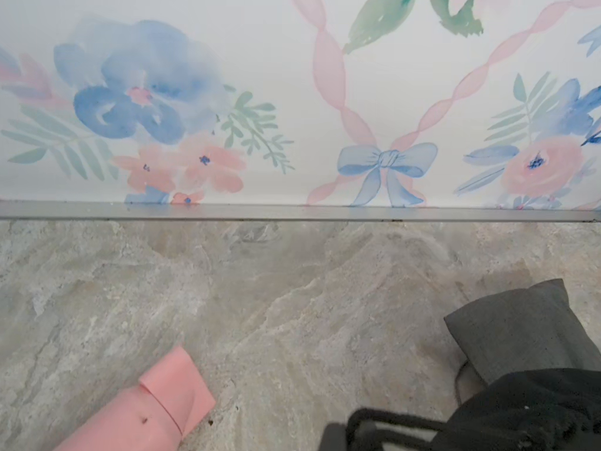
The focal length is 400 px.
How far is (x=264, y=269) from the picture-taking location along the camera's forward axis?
1.600 feet

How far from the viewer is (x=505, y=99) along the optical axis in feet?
1.56

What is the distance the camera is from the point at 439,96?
465 millimetres

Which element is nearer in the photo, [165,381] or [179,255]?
[165,381]

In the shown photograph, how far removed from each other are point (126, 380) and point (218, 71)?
0.964 feet

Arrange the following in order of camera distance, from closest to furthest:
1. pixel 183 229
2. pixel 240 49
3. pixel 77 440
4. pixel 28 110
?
pixel 77 440
pixel 240 49
pixel 28 110
pixel 183 229

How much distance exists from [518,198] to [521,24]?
31.1cm

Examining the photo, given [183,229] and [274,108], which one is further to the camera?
[183,229]

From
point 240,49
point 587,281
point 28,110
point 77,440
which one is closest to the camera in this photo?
point 77,440

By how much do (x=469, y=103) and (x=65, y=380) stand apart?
515 mm

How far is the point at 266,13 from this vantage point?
37.5 cm

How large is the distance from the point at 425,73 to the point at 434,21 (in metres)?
0.06

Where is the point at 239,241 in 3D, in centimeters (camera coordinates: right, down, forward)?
(-7.2, 1.8, 50.6)

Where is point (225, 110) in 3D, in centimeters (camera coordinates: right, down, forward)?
(-8.0, -12.0, 44.9)

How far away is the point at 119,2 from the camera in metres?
0.36

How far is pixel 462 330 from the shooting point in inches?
16.94

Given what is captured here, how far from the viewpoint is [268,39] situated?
39.3 cm

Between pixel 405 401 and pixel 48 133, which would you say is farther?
pixel 48 133

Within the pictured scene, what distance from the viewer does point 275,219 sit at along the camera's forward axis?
53.3cm

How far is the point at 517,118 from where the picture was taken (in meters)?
0.50

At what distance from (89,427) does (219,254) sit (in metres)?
0.21

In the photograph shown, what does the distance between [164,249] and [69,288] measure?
96 mm

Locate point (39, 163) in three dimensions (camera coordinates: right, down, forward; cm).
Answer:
(-28.2, -6.5, 47.3)
